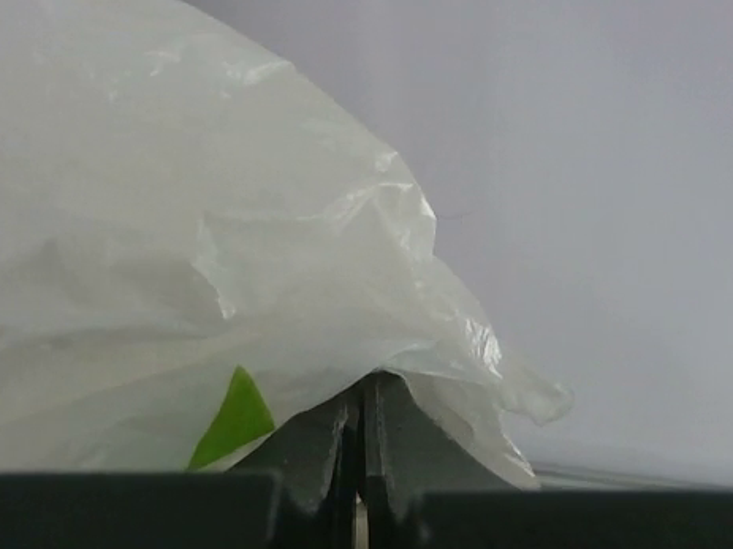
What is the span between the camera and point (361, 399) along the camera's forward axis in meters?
0.114

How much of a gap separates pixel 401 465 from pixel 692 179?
61.2 centimetres

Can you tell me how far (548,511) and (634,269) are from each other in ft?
2.260

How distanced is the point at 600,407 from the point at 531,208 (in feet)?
0.992

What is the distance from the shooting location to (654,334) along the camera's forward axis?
705 millimetres

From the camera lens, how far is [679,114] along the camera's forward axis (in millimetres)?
566

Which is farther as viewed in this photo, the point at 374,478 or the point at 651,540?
the point at 374,478

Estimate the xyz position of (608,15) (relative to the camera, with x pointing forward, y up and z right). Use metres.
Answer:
(0.533, 0.223, 0.208)

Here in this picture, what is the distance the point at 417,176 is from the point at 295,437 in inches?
22.63

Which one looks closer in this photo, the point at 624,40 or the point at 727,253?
the point at 624,40

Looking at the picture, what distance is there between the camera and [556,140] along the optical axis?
1.974 feet

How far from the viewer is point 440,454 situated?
8.7cm

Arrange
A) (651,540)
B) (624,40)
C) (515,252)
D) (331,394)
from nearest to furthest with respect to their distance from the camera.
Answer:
(651,540)
(331,394)
(624,40)
(515,252)

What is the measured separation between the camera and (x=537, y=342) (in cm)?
74.5

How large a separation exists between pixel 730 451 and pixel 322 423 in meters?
0.858

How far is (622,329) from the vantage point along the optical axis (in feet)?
2.332

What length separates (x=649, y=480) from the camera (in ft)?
2.717

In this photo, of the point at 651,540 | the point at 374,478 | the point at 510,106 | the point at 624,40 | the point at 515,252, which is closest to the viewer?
the point at 651,540

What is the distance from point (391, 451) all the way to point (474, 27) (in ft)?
1.772

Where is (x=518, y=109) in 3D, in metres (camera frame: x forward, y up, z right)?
(0.593, 0.157, 0.145)

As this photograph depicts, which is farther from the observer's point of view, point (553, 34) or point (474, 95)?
point (474, 95)

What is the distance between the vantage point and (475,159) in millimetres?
630

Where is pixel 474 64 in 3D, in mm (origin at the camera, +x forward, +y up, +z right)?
(578, 195, 100)
